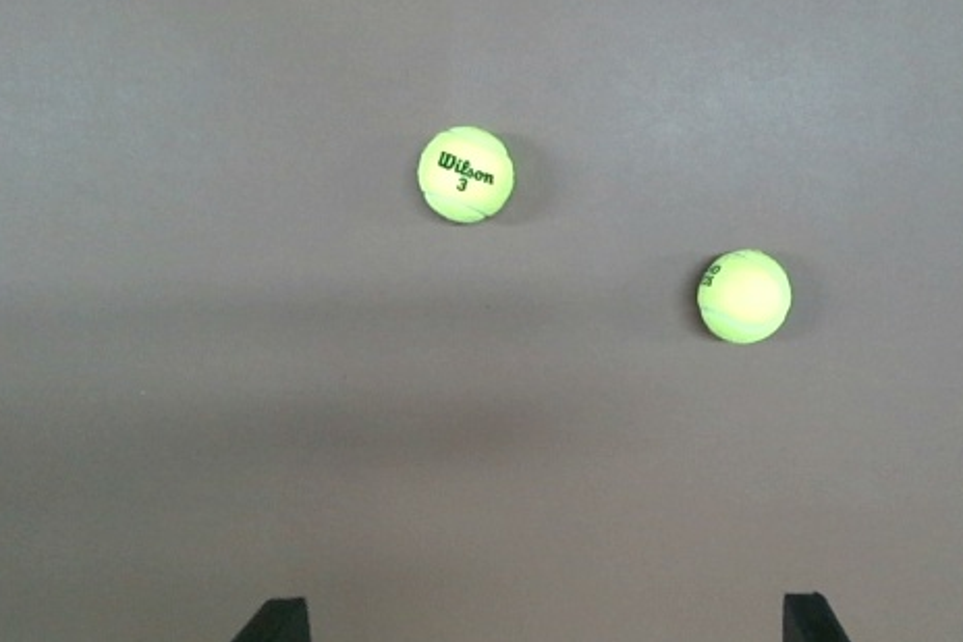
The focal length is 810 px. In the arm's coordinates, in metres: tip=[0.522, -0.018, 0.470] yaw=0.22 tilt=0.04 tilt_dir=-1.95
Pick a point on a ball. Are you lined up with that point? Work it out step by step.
Ball: pixel (463, 173)
Where the gripper would land: (595, 300)
Offset right in the picture ≈ -0.090 m
Offset up in the picture ≈ 0.098 m
Picture right, in the arm's axes = (cos(yaw), sin(yaw)) = (cos(0.22), sin(0.22)) = (0.976, 0.218)
Picture up, in the arm's axes = (-sin(yaw), cos(yaw)) = (-0.218, 0.976)
Move = offset right * picture right + offset up * picture up = -0.090 * (0.976, 0.218) + 0.098 * (-0.218, 0.976) = (-0.109, 0.076) m
Goal = tip + move = (0.522, -0.018) + (-0.109, 0.076) = (0.413, 0.058) m
Length of the move = sqrt((-0.109)^2 + 0.076^2) = 0.133 m
Lined up (within 0.02 m)? 0.133 >= 0.02, so no
